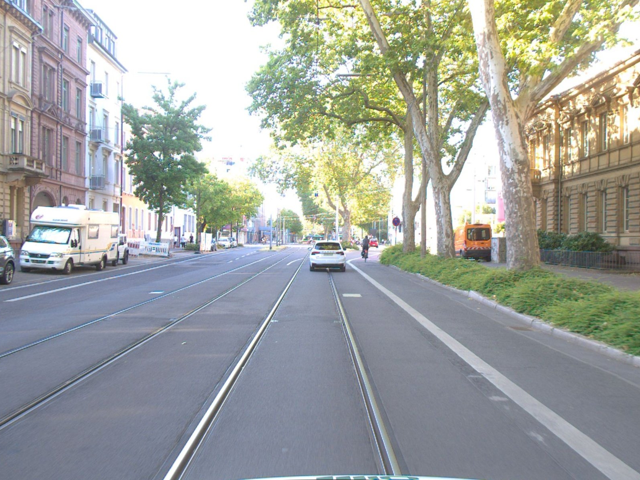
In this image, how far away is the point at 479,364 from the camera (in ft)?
26.6

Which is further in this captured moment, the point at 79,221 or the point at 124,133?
the point at 124,133

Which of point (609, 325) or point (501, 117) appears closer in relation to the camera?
point (609, 325)

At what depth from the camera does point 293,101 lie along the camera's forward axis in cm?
3769

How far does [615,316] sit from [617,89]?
2756 centimetres

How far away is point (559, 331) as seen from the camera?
11113 mm

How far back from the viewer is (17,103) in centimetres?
3553

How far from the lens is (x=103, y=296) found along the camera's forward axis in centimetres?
1704

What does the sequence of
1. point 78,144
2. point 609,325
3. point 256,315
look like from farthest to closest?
point 78,144 → point 256,315 → point 609,325

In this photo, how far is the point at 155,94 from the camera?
52877 mm

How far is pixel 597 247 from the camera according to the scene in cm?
3419

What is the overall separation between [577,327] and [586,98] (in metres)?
31.1

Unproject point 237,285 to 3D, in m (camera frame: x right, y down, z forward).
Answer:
(-2.64, 1.37, 20.68)

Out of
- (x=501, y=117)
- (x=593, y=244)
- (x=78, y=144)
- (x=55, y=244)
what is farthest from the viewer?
(x=78, y=144)

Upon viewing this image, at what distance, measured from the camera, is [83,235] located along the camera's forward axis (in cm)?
2920

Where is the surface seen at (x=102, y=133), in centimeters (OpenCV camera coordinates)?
(-1652, -770, 4929)

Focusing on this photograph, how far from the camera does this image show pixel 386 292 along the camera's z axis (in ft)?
60.2

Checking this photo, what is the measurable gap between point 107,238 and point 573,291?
24.8m

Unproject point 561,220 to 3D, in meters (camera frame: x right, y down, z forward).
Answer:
(15.75, -1.20, 41.75)

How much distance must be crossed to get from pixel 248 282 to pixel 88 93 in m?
32.8

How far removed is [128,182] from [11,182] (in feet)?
79.7

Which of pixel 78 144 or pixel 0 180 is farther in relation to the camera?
pixel 78 144

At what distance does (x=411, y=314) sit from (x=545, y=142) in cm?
3490
